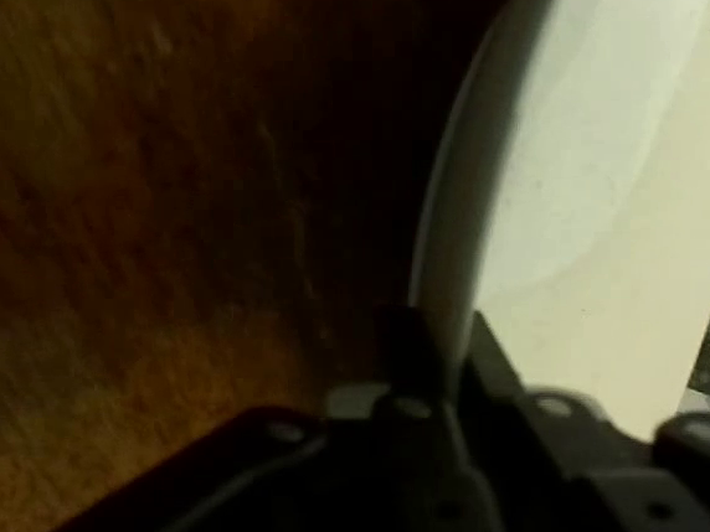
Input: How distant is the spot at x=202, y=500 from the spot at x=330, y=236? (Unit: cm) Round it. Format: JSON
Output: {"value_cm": 10}
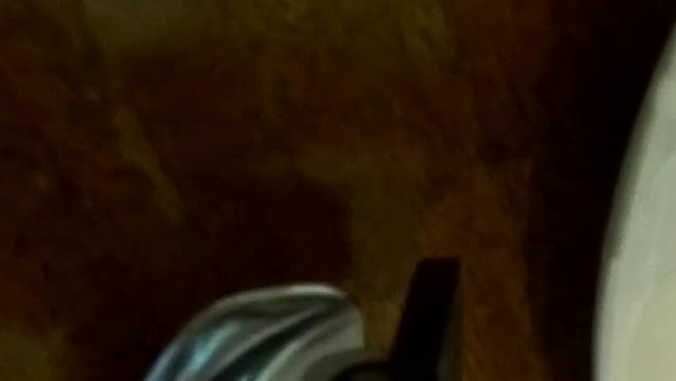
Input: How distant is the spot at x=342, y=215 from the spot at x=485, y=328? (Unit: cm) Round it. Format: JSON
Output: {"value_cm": 4}
